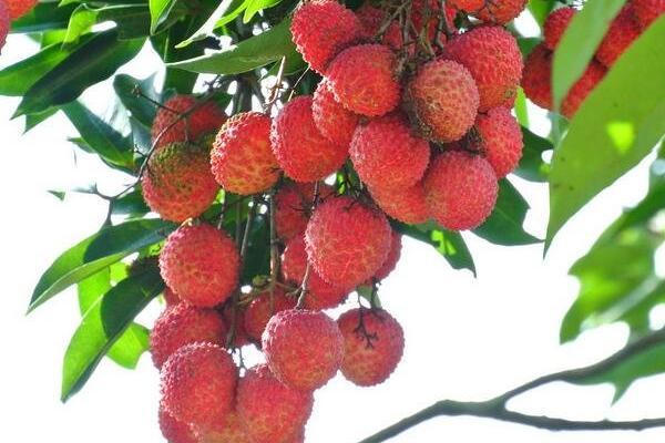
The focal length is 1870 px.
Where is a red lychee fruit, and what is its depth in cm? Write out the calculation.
Position in the image: (347, 241)
Endpoints: (343, 197), (351, 287)
Size in the image = √((351 − 343)² + (287 − 197)²) = 90 px
Real size ≈ 3.3 cm
Distance from the camera = focal length × real size / size in the image = 1870 × 3.3 / 90 = 68.6 cm
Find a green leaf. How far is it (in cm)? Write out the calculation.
Position in the image: (98, 255)
Endpoints: (32, 292), (165, 222)
Size in the image = √((165 − 32)² + (292 − 222)²) = 150 px
Real size ≈ 6.6 cm
Distance from the camera = focal length × real size / size in the image = 1870 × 6.6 / 150 = 82.3 cm
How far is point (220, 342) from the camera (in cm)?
75.3
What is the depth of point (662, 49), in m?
0.468
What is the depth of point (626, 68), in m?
0.467
